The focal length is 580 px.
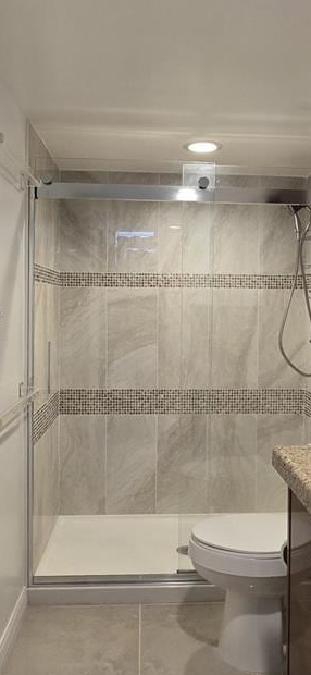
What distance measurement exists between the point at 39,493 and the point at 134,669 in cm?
96

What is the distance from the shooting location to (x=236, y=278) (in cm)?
287

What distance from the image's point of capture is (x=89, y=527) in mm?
3271

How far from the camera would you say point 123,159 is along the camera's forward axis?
8.85 feet

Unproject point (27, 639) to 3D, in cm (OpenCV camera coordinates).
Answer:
(-52, 123, 244)

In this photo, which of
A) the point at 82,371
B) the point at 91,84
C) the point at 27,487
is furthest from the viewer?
the point at 82,371

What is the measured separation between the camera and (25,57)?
1.93m

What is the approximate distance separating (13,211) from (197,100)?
0.88m

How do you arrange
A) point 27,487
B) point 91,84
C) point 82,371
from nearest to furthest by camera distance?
point 91,84 → point 27,487 → point 82,371

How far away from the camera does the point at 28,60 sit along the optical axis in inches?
77.1

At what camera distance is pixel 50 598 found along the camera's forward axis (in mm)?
2746

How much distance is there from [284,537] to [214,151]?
183 centimetres

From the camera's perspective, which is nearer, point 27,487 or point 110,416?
point 27,487

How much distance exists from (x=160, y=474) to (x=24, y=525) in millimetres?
764

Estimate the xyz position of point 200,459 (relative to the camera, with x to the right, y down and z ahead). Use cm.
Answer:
(23, 61, 294)

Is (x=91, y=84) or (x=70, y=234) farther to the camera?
(x=70, y=234)

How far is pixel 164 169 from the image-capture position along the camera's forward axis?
2702mm

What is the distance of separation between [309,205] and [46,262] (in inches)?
52.6

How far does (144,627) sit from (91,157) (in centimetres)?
220

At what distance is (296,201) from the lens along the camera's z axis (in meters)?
2.72

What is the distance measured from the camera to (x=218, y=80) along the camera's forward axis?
211 cm

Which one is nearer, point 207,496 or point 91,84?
point 91,84

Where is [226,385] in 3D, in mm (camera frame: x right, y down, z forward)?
(361, 239, 2914)
